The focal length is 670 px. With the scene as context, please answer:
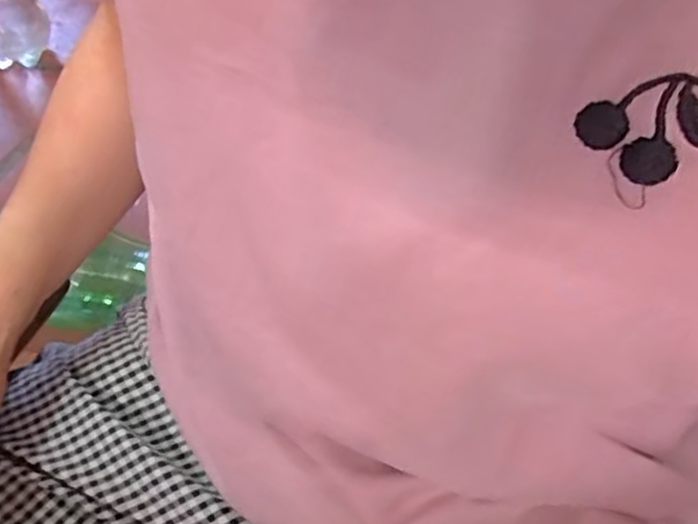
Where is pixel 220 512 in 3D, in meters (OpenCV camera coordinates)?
(-0.065, 0.125, 0.331)

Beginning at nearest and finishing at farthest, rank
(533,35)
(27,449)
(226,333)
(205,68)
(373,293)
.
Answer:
(533,35)
(373,293)
(205,68)
(226,333)
(27,449)

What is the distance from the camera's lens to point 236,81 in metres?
0.205

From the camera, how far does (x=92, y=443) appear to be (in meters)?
0.361

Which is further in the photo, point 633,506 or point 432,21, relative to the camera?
point 633,506

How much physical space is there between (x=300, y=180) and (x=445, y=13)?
0.061m

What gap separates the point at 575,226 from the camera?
14.3 cm

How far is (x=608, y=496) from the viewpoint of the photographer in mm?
269

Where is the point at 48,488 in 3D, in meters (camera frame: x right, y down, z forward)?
(-0.169, 0.127, 0.359)

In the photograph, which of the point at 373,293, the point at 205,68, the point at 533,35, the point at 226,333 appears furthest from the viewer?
the point at 226,333

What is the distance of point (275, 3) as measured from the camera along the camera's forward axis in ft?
0.615

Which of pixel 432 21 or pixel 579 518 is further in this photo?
pixel 579 518

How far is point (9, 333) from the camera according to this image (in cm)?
34.7

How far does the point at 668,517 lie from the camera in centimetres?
28.3

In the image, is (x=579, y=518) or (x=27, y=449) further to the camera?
(x=27, y=449)

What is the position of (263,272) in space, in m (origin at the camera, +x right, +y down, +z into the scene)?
(-0.031, 0.003, 0.234)

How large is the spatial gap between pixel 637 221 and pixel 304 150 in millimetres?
89

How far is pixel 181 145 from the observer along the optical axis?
227mm

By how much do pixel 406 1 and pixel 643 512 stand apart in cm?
22.3

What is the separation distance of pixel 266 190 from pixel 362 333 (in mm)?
54

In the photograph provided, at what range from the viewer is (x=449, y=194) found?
15.3 centimetres
